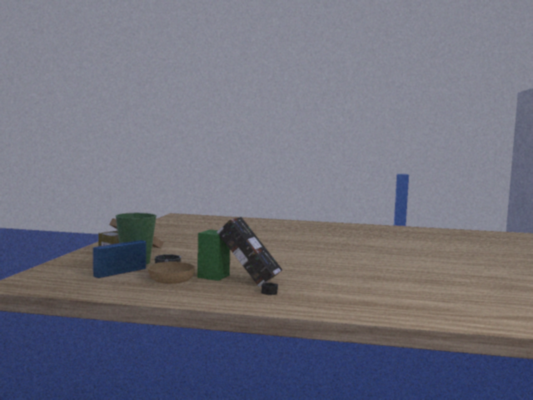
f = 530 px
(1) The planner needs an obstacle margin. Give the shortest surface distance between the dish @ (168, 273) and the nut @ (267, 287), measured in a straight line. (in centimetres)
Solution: 13
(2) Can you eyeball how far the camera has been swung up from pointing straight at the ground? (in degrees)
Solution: 83
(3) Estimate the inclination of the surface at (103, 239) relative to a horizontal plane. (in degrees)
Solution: 89
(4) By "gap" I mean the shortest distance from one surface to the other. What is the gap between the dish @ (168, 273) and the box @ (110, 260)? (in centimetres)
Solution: 4
